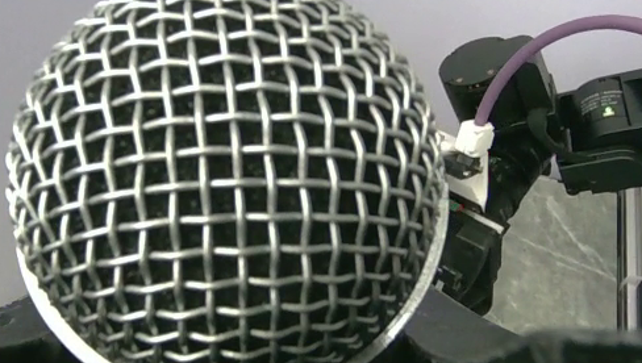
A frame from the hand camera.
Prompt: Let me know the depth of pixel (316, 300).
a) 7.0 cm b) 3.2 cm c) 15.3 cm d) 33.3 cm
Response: a)

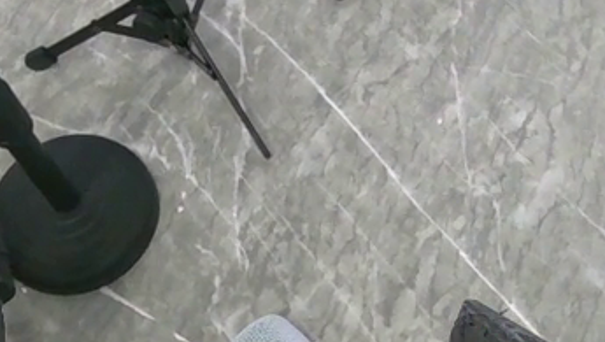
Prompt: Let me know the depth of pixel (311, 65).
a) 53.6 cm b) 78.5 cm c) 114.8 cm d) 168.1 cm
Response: a)

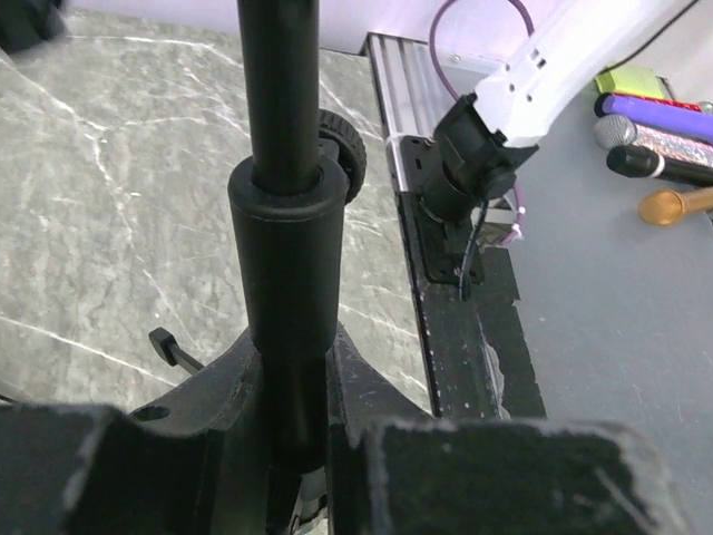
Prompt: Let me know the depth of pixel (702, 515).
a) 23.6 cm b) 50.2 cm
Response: b)

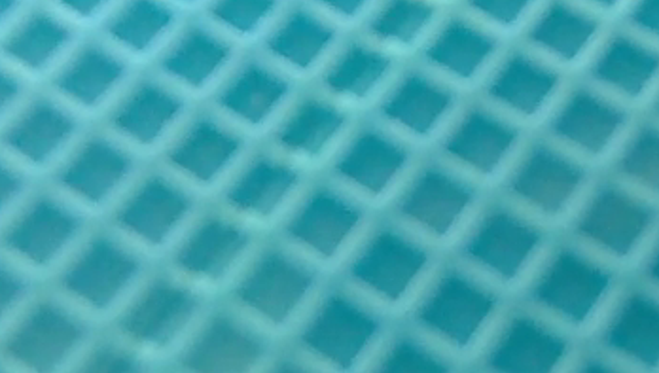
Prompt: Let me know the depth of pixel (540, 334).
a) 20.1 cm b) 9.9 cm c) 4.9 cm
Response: c)

